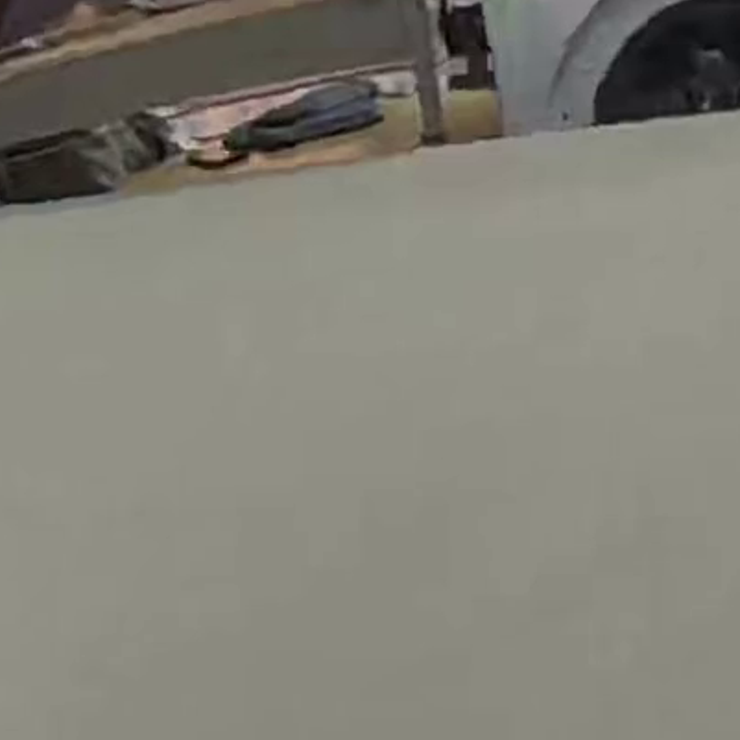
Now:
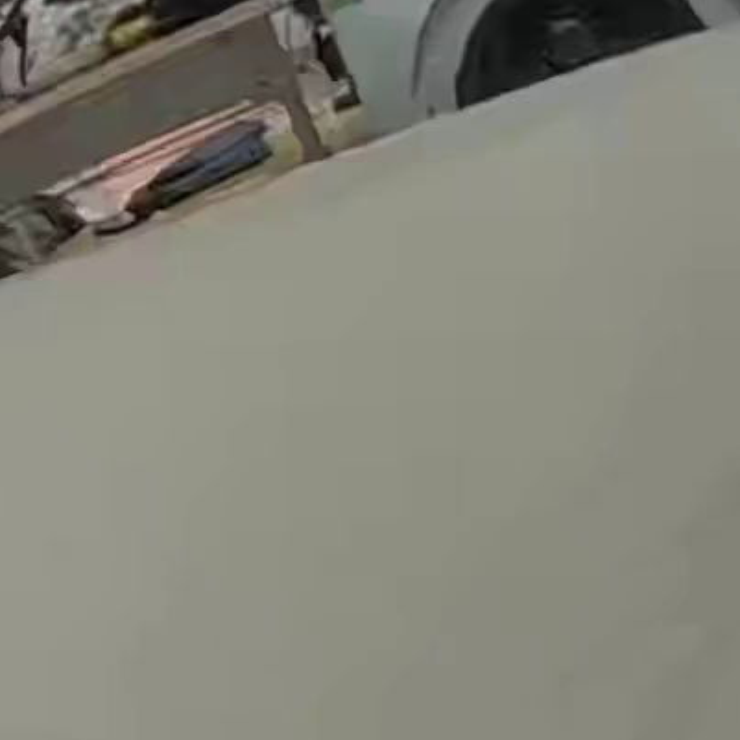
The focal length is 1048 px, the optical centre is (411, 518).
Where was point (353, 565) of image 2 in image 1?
[521, 638]
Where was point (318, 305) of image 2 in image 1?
[463, 311]
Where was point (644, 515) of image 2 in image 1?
out of view
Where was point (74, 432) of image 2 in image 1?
[182, 393]
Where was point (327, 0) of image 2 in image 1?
out of view
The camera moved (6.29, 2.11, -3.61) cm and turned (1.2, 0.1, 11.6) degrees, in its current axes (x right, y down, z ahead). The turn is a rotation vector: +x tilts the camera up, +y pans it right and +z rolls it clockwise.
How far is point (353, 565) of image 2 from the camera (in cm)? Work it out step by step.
In image 1: (521, 638)
Lens distortion: small
Corrected for the turn = (521, 638) rotated by (-1.2, -0.1, -11.6) degrees = (544, 636)
Parallax in x = 544 - 353 = 191 px
Pixels from centre = 544 - 411 = 133 px
Depth = (focal length · move right - pixels from centre · move ahead) / parallax = (1048 · 6.29 - 133 · (-3.61)) / 191 = (6591.92 - (-480.13)) / 191 = 7072.05 / 191 = 37.0 cm
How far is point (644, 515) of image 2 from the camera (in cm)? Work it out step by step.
In image 1: out of view, so can't triangulate
Depth ≈ 33.1 cm
